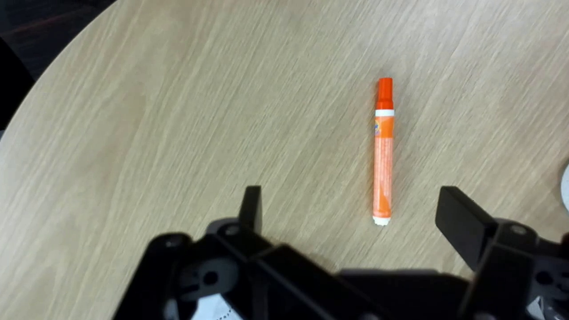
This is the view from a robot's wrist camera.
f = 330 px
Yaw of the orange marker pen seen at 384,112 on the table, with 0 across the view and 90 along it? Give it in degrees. 90
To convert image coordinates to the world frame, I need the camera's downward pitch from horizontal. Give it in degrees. 81
